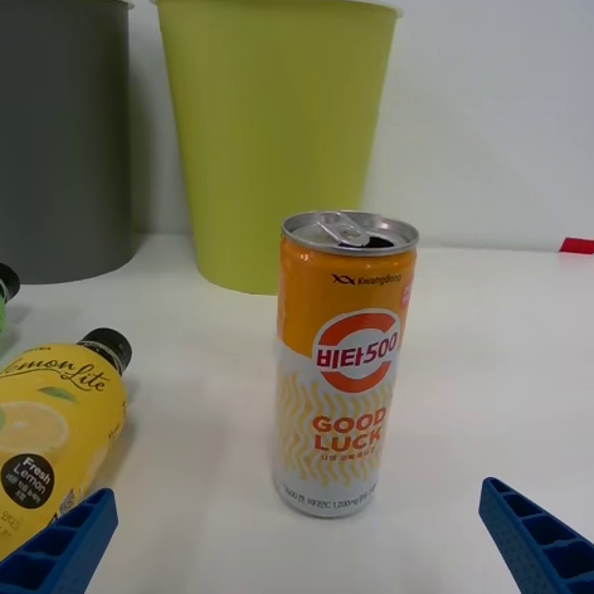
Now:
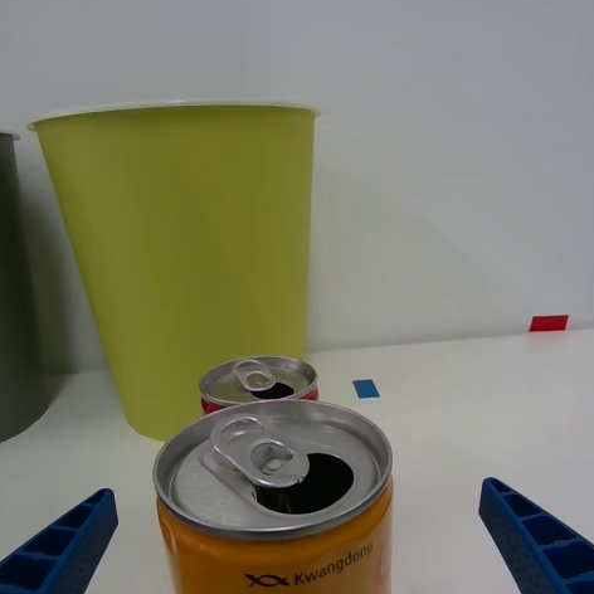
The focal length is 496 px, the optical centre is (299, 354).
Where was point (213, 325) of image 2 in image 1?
[285, 195]
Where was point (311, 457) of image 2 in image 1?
[370, 237]
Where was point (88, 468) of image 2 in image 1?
[172, 301]
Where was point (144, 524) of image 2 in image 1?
[218, 339]
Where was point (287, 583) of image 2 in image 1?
[354, 282]
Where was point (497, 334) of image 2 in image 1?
[529, 250]
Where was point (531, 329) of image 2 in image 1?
[562, 249]
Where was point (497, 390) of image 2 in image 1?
[515, 291]
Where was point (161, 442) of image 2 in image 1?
[229, 291]
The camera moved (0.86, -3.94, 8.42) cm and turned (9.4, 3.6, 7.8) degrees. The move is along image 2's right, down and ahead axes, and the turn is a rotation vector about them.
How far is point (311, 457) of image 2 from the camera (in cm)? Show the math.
Match in image 1: (370, 237)
Lens distortion: small
Without the rotation = (370, 237) rotated by (-9.4, -3.6, -7.8) degrees = (327, 315)
Shift in y = 315 - 457 = -142 px
Pixels from centre = 315 - 354 = -39 px
Depth = (focal length * move down - pixels from centre * move ahead) / shift = (496 * (-3.94) - (-39) * 8.42) / (-142) = (-1954.24 - (-328.38)) / (-142) = -1625.86 / (-142) = 11.4 cm
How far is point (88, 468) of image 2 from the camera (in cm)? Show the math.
Match in image 1: (172, 301)
Lens distortion: small
Without the rotation = (172, 301) rotated by (-9.4, -3.6, -7.8) degrees = (138, 402)
Shift in y = 402 - 468 = -66 px
Pixels from centre = 402 - 354 = 48 px
Depth = (focal length * move down - pixels from centre * move ahead) / shift = (496 * (-3.94) - 48 * 8.42) / (-66) = (-1954.24 - 404.16) / (-66) = -2358.4 / (-66) = 35.7 cm
